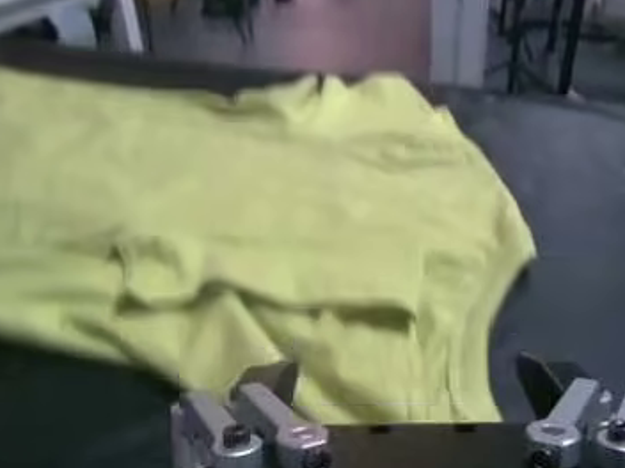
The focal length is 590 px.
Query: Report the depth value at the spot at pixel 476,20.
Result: 113.6 cm
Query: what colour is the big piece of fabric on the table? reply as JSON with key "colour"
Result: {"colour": "yellow-green"}
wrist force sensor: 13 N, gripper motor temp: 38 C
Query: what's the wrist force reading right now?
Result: 13 N
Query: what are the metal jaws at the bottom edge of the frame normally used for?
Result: gripping and picking things up
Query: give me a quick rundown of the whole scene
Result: A rumpled garment is spread over a dark work surface, with some folds bunched up along its near side. Metal gripper parts poke in along the bottom edge of the view. Behind the table there's a blurry room with some dark furniture legs and a pale upright post or panel.
